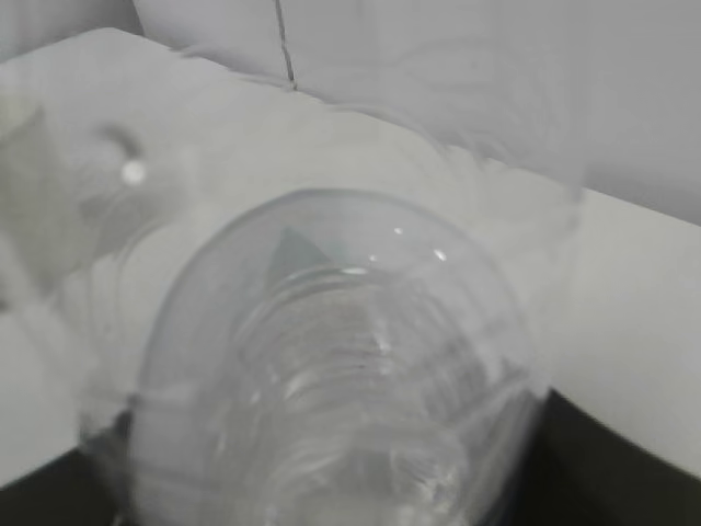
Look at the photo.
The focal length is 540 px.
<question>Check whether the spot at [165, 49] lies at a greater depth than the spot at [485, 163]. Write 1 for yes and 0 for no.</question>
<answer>1</answer>
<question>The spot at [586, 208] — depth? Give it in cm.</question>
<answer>29.5 cm</answer>
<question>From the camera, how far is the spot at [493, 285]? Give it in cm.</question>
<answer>25.9 cm</answer>
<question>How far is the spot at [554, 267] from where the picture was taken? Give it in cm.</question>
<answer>26.3 cm</answer>
